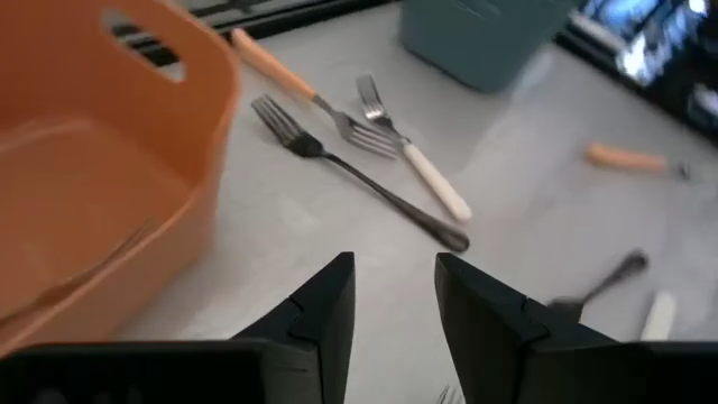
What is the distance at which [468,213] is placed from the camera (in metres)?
0.312

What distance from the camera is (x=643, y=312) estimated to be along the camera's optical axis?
0.316 meters

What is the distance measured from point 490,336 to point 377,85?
14.11 inches

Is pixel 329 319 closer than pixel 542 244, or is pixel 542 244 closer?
pixel 329 319

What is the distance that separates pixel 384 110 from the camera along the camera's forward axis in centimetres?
35.9

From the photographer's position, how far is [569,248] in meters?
0.334

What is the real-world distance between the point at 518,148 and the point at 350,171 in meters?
0.207

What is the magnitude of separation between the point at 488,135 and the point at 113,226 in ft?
1.160

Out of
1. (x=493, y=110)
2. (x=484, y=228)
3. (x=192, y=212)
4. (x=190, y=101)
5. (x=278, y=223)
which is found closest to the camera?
(x=192, y=212)

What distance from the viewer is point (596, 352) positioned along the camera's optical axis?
43 millimetres

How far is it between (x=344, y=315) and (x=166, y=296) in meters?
0.178

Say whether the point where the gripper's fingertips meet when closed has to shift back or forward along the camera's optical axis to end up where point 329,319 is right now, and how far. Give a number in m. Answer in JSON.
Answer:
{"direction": "back", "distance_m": 0.044}

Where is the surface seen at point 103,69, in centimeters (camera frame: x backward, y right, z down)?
(-22.4, -16.1, -8.5)

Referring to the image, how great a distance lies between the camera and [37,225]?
21.4cm

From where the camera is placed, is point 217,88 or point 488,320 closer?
point 488,320

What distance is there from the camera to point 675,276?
351mm

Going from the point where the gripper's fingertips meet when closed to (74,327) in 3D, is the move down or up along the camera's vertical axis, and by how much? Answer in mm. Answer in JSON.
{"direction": "down", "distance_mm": 29}

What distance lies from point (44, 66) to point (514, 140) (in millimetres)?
412

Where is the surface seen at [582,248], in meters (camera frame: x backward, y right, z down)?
(-0.339, 0.208, 0.041)

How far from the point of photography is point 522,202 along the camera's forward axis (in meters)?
0.353

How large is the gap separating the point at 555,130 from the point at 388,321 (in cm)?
33.7

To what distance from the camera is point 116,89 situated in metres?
0.230

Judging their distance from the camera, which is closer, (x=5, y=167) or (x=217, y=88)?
(x=217, y=88)

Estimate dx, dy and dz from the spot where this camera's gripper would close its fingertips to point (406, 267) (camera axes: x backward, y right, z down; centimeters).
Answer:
(-16.7, 2.4, 2.8)

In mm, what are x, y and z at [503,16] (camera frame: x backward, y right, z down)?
(-351, 138, -184)

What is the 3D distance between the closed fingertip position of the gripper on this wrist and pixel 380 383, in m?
0.142

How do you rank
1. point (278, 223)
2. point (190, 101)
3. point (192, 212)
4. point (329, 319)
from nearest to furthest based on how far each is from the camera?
point (329, 319) < point (192, 212) < point (190, 101) < point (278, 223)
